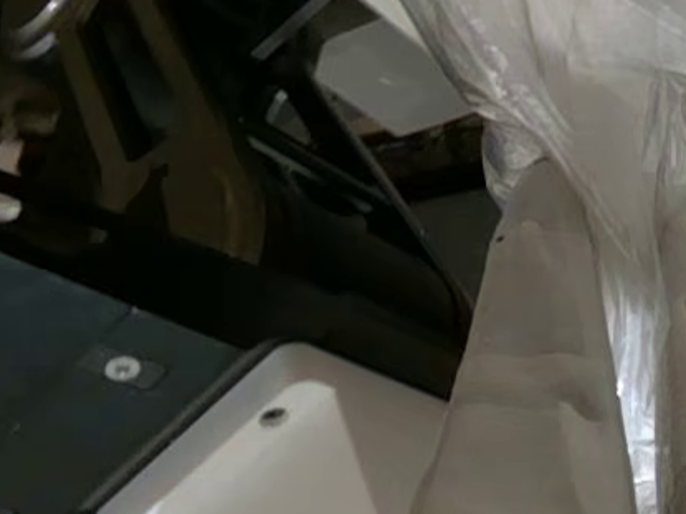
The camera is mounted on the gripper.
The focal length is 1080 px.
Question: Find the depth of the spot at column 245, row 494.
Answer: 42.9 cm

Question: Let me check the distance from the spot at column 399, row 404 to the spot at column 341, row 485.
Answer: 4.7 cm

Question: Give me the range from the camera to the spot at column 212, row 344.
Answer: 39.3 cm

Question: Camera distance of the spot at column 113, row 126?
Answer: 62.6 cm

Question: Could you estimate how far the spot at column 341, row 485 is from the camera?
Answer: 40.4 cm

